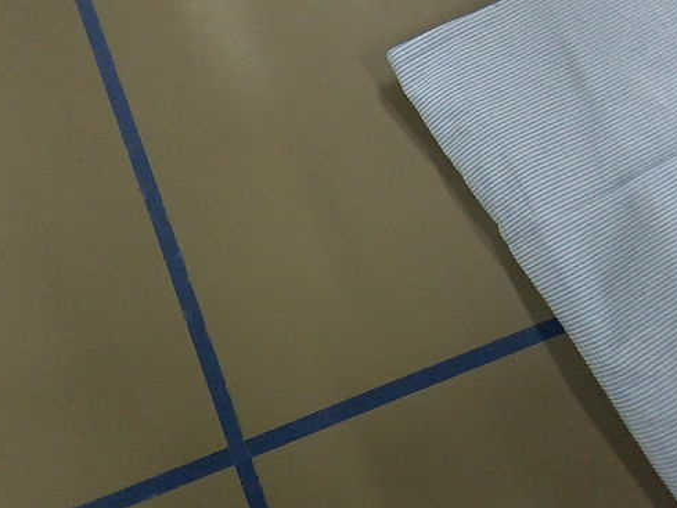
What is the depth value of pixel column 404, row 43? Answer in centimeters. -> 38.2 centimeters
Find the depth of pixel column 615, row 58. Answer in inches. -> 15.7 inches
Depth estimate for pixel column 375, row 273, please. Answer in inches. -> 14.3 inches
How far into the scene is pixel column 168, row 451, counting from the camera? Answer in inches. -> 13.4 inches
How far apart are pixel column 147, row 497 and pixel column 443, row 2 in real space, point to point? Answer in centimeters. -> 33.5 centimeters
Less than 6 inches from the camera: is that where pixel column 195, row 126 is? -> no
